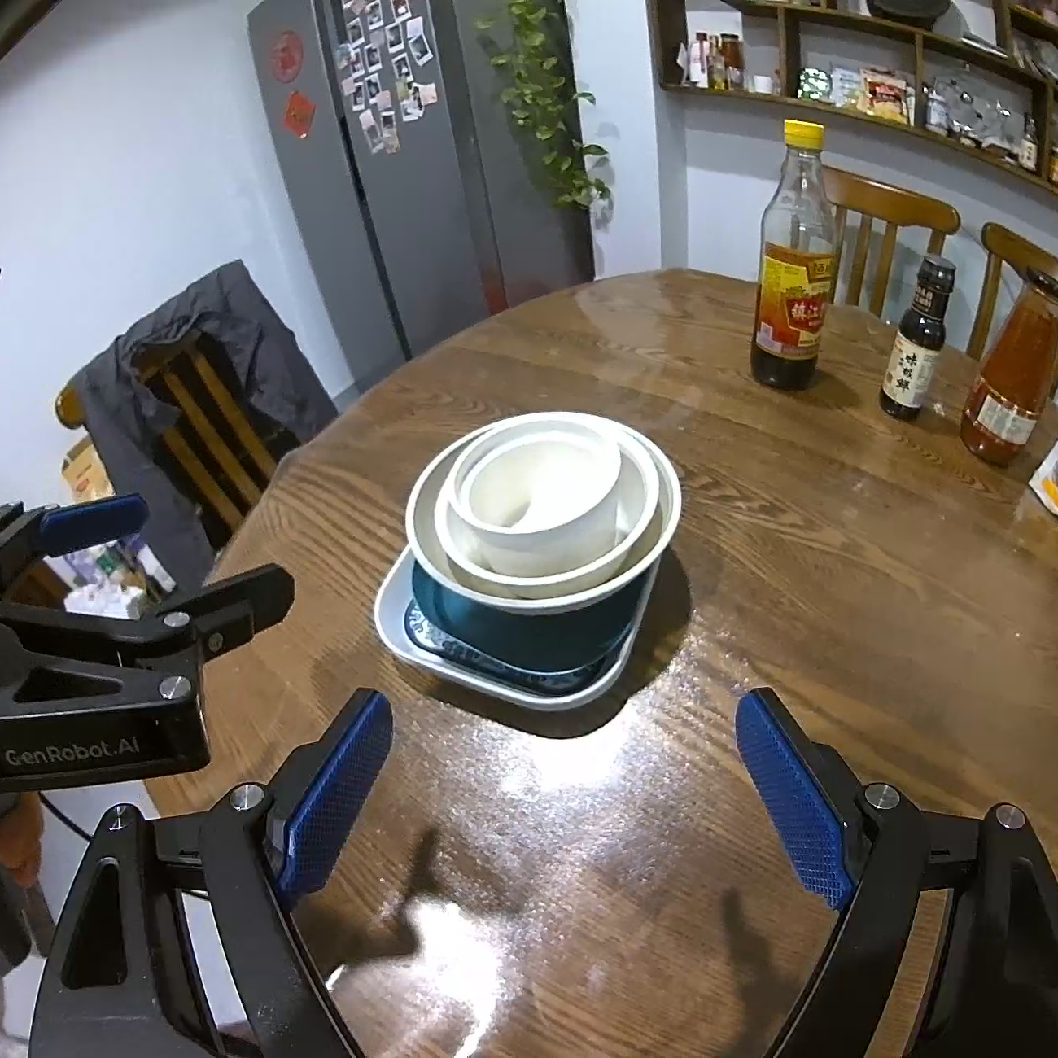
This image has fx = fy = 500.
Compared to the blue dish at pixel (571, 640), does the white dish at pixel (395, 592) lie to the left or the right in this wrist-camera image?
left
In the camera's frame, what displacement brings the smallest bowl at pixel (535, 504) to where the white dish at pixel (395, 592) is? Give left/right, up/down and forward/back.
3.4 inches left, 1.9 inches down, 0.8 inches forward
The spot occupied by the largest bowl at pixel (422, 541) is where the white dish at pixel (395, 592) needs to end up; what move in the camera's left/right, up/down and forward/back directions gets it there?
1.2 inches right, 1.1 inches up, 1.8 inches back
if the fingers only open to 1 inch, is the smallest bowl at pixel (535, 504) too wide for them?
yes
